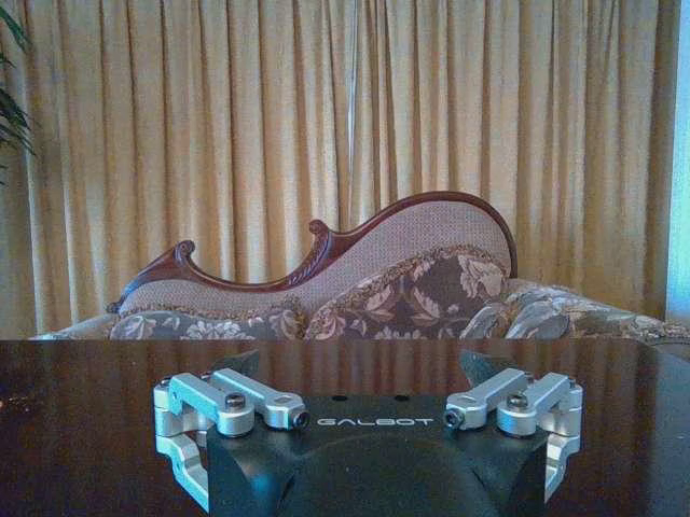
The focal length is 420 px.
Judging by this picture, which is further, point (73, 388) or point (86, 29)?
point (86, 29)

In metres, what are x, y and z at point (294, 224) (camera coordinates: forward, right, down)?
(2.248, -0.239, -0.199)

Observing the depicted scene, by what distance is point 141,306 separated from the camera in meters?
1.544

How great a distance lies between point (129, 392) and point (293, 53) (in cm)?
212.6

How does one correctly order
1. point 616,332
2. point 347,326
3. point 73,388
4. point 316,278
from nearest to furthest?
point 73,388, point 616,332, point 347,326, point 316,278

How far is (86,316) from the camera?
2.308 m

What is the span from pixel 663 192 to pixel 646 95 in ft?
1.637

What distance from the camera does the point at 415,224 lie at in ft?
5.489

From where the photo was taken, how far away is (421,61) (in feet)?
7.136

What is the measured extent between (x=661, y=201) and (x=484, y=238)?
1.194 m

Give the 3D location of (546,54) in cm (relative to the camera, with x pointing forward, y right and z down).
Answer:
(214.6, 105.9, -106.9)

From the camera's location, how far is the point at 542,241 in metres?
2.247

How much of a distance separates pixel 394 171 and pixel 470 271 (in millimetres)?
950

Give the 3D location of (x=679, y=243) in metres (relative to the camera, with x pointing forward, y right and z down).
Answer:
(1.739, 1.415, -0.076)

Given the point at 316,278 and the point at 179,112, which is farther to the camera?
the point at 179,112

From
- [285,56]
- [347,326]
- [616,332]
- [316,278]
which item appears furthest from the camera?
[285,56]

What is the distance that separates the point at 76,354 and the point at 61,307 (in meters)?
2.154

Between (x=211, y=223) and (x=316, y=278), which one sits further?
(x=211, y=223)

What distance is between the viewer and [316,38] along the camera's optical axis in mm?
2154

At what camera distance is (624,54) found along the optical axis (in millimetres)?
2133

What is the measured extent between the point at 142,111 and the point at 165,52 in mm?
330

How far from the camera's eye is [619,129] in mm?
2171

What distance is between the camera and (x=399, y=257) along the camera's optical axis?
163.2cm
